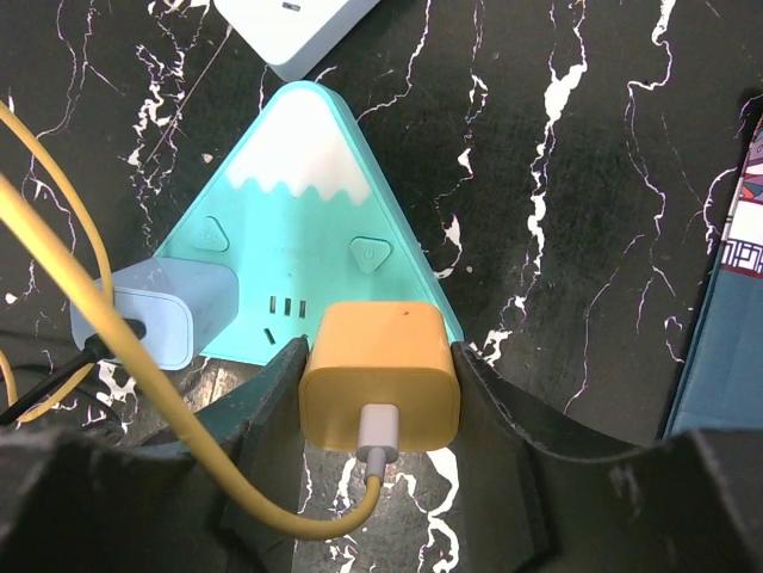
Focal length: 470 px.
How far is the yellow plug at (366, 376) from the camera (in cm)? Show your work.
True span ≈ 3.8 cm
Edges: (303, 376), (454, 376)
Span in pixels = 454 - 303 = 151 px
Distance from the camera = focal length * true span / span in pixels = 470 * 3.8 / 151 = 11.8 cm
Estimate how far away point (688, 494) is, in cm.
3.5
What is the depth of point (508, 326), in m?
0.223
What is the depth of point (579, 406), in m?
0.224
